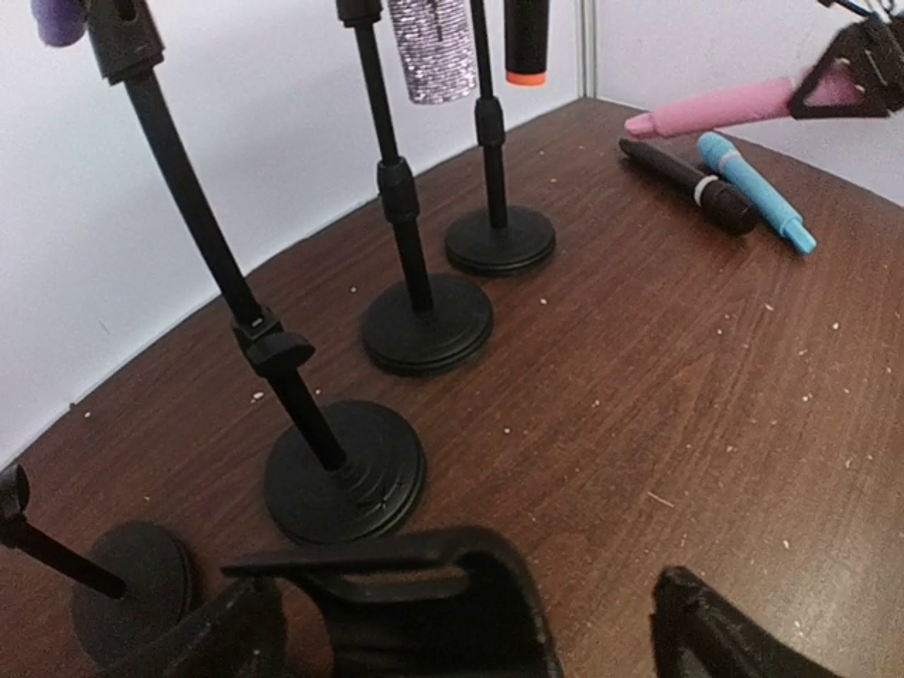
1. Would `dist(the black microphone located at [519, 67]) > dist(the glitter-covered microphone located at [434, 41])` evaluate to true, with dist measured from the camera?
Yes.
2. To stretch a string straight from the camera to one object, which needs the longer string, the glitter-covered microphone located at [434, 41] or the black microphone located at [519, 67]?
The black microphone.
